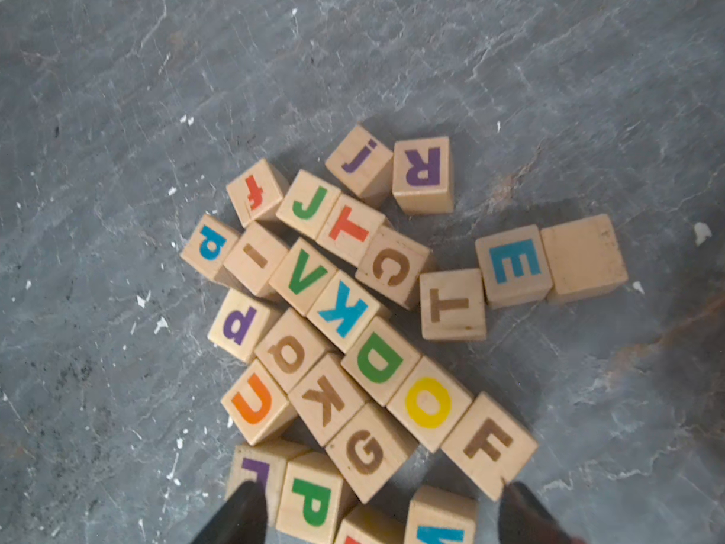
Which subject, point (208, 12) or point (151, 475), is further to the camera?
point (208, 12)

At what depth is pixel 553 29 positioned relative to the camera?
0.230m

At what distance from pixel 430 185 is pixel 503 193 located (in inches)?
1.88

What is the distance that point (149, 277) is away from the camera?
28.7 centimetres

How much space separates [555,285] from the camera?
0.173 meters

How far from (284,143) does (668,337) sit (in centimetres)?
24.6

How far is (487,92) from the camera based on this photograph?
235 millimetres

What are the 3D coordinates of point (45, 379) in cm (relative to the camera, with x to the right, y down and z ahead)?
(-22.4, 7.2, 29.8)

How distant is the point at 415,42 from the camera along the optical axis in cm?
25.8

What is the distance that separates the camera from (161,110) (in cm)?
31.7

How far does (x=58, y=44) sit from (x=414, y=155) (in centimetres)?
36.9

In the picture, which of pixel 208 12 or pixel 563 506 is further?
pixel 208 12

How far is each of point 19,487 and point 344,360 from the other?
259mm

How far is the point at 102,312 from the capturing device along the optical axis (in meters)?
0.294

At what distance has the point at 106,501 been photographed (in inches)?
10.28

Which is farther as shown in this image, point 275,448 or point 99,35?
point 99,35

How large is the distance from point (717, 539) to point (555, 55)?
0.237m

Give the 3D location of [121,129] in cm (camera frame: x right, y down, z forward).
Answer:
(-18.9, -10.5, 32.7)

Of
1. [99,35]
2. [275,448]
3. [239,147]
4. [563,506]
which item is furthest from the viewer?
[99,35]

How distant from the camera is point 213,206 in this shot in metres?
0.283

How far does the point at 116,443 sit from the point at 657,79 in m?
0.381

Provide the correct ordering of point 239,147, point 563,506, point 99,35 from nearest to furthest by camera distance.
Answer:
point 563,506 → point 239,147 → point 99,35

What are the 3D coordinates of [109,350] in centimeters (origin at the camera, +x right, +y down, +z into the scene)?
(-17.3, 5.0, 28.5)
